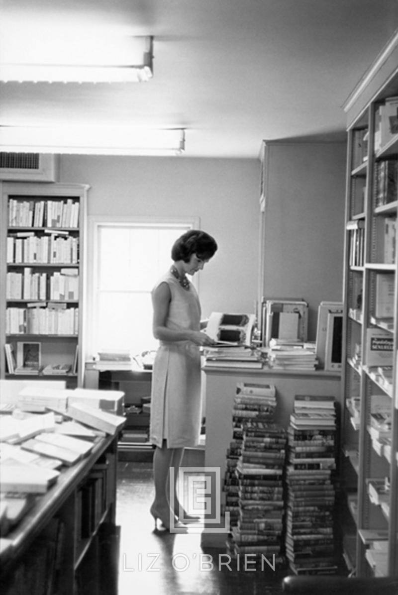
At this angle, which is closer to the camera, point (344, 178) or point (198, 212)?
point (344, 178)

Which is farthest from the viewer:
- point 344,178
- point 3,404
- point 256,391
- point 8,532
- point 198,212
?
point 198,212

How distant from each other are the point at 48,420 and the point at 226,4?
1703mm

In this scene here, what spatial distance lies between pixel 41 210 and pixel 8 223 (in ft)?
1.07

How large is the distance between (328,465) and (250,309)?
10.3 ft

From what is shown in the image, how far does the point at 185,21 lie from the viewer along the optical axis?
2.90 meters

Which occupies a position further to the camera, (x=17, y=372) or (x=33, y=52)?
(x=17, y=372)

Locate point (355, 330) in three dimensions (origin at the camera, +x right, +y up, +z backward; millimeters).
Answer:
(935, -197, -4273)

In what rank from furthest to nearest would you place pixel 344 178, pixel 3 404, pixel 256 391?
pixel 344 178 > pixel 256 391 > pixel 3 404

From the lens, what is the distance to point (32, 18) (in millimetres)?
2896

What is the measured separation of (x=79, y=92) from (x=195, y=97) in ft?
2.26

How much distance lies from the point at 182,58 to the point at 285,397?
199 centimetres

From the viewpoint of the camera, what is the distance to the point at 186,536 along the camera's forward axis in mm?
4375

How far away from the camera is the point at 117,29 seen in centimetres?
304

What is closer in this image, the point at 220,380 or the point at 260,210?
the point at 220,380

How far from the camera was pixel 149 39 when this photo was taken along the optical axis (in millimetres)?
3111

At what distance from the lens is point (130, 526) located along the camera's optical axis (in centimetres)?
456

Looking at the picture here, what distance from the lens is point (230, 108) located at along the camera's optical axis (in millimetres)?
4637

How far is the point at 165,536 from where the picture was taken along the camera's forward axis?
14.3 ft

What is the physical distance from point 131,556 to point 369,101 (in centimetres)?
277

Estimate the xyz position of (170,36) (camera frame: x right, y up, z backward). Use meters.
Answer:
(-0.12, 1.13, -3.09)

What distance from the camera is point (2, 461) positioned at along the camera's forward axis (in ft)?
7.27

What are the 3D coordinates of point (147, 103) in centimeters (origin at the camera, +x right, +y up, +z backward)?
(-32, 122, -450)
